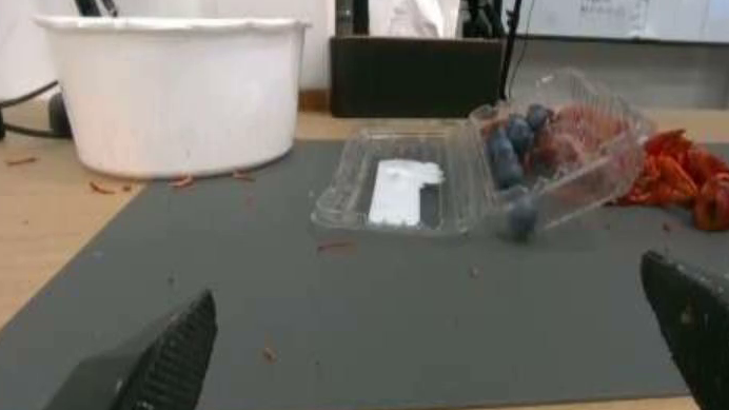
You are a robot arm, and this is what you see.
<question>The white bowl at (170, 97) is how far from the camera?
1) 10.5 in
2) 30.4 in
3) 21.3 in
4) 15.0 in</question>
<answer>4</answer>
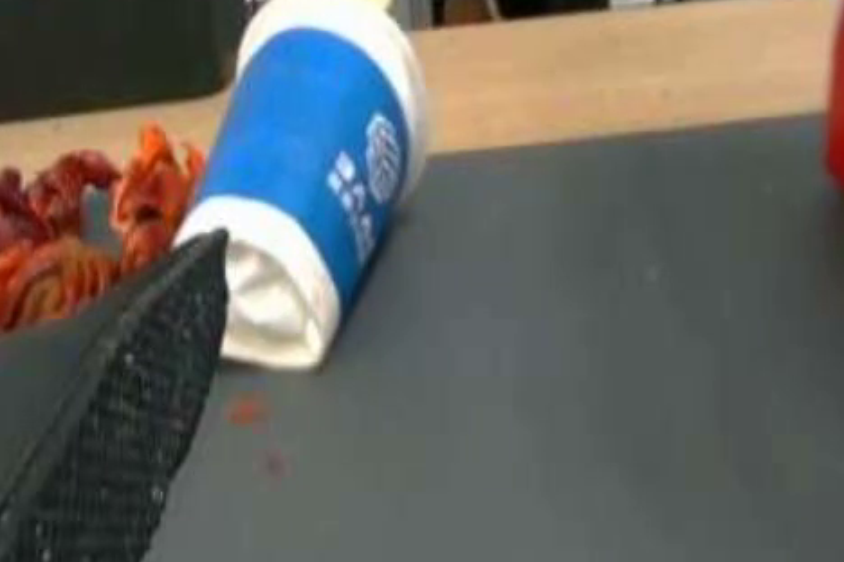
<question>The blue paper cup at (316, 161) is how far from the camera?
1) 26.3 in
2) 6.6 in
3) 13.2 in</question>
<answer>3</answer>
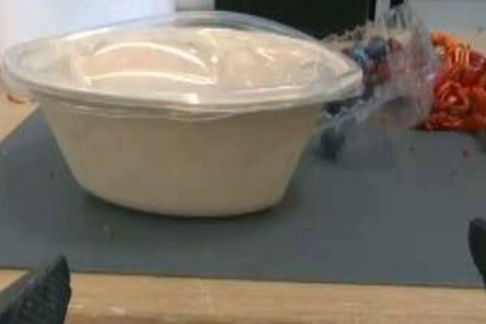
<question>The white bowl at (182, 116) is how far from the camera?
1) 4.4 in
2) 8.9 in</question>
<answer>2</answer>
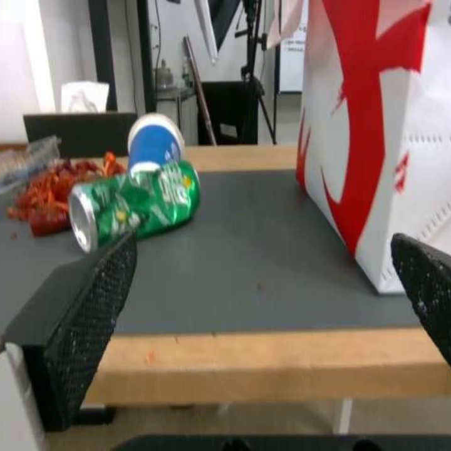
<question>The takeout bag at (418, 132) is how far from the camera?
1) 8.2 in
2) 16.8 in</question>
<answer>1</answer>
